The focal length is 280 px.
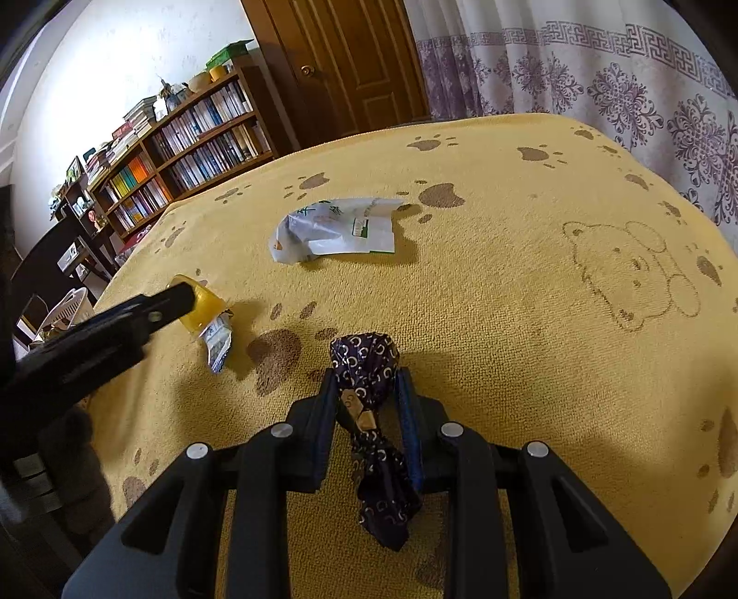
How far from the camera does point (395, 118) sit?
1.345 meters

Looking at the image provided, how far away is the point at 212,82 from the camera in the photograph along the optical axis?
0.971m

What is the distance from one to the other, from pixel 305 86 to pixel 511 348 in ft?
5.510

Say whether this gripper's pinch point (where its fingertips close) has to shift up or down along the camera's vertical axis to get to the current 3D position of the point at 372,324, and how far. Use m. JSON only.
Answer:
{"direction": "up", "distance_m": 0.025}

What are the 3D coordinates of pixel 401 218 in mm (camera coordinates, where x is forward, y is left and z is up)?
(216, -28, 67)

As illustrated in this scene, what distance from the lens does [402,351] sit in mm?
142

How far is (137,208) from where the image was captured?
153.3 cm

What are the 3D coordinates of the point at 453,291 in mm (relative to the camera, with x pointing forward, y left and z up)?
(157, -50, 7)

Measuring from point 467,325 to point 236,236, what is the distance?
25.7 centimetres

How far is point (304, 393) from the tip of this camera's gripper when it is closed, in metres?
0.037

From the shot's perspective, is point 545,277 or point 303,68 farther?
point 303,68

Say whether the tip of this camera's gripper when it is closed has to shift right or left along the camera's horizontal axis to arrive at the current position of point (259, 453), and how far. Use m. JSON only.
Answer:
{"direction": "left", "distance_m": 0.030}

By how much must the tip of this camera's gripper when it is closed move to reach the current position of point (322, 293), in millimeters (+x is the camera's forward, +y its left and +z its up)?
(57, 30, 43)

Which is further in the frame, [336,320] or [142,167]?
[142,167]

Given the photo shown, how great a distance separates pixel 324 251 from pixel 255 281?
0.220ft

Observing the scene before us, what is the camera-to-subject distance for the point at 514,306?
0.138 metres

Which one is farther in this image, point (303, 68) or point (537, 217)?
point (303, 68)

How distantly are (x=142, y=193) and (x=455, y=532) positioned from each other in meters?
2.318

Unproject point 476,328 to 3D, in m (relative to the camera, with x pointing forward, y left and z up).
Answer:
(0.137, -0.056, -0.013)

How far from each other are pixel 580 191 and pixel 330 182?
10.37 inches

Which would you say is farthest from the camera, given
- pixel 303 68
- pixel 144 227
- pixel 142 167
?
pixel 144 227

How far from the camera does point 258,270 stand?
228 mm

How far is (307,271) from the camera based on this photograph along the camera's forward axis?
20.6 centimetres

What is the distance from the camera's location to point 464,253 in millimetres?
174

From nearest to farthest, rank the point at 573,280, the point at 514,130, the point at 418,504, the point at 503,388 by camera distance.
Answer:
1. the point at 418,504
2. the point at 503,388
3. the point at 573,280
4. the point at 514,130

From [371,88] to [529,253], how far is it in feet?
5.110

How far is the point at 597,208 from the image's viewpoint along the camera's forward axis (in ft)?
0.545
